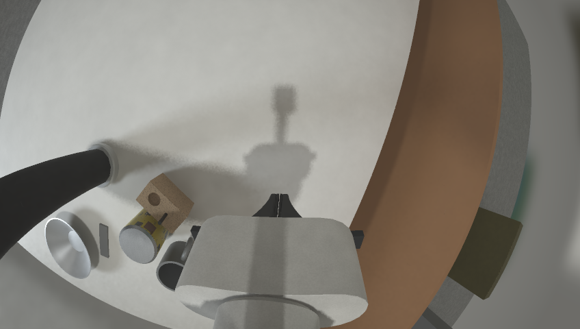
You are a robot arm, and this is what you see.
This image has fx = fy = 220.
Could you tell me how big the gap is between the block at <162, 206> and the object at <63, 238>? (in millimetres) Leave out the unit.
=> 209
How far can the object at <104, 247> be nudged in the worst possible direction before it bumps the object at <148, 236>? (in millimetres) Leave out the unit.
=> 96
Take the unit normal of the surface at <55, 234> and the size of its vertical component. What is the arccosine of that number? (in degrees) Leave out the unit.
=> 44
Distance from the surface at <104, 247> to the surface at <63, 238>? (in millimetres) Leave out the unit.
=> 141
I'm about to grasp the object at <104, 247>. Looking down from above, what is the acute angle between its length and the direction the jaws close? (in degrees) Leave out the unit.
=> 72
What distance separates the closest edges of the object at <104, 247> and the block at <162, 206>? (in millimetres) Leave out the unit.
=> 154
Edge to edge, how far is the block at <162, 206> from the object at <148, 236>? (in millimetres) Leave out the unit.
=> 7
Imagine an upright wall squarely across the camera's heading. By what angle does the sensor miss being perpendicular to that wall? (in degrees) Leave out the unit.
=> 17
